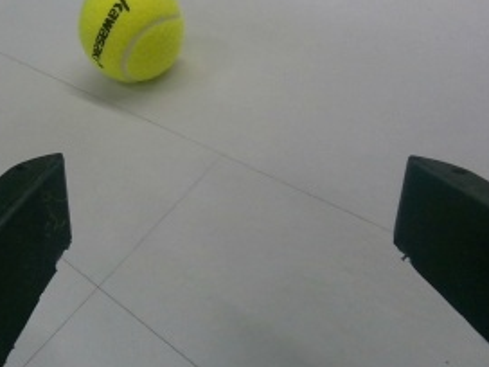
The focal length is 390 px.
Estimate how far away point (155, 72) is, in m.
0.252
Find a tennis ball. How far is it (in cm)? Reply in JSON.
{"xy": [130, 20], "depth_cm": 22.3}
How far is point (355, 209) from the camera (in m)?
0.183
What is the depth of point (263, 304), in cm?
15.6
